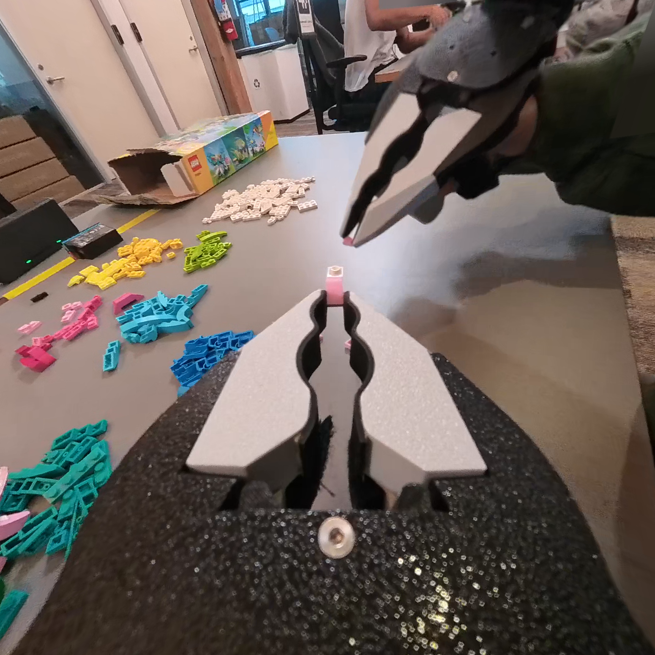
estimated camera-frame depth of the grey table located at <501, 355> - 19cm
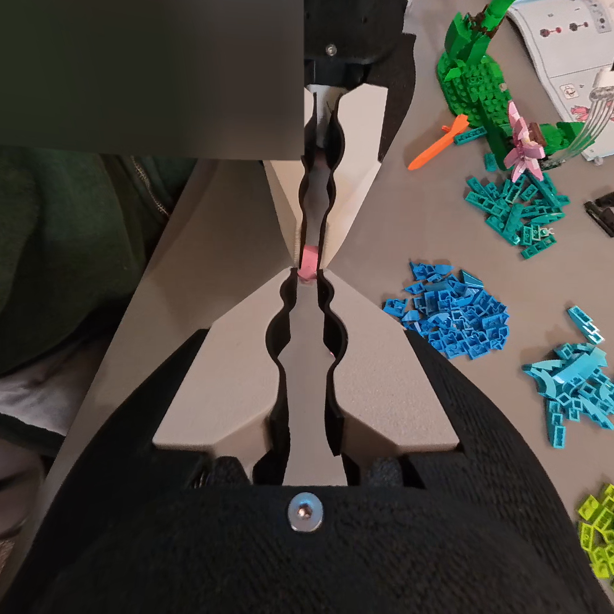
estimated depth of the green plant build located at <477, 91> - 28cm
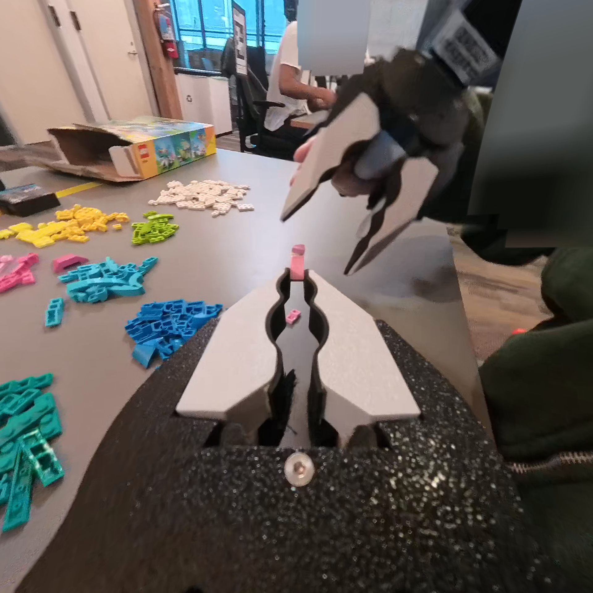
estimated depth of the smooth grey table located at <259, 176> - 54cm
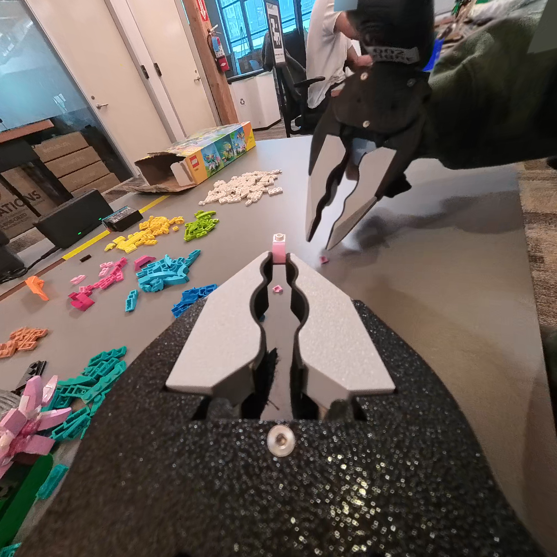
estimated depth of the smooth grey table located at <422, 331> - 17cm
